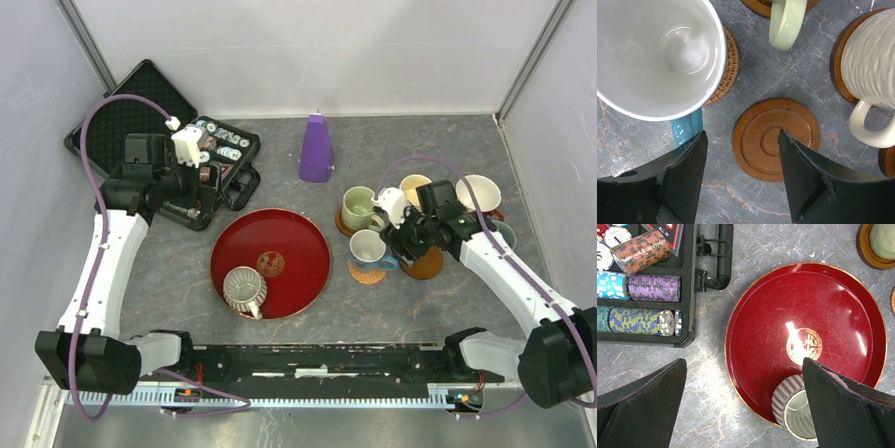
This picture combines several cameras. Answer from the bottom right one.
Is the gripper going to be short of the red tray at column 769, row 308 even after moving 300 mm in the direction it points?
No
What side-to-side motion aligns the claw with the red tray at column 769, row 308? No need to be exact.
Right 47 mm
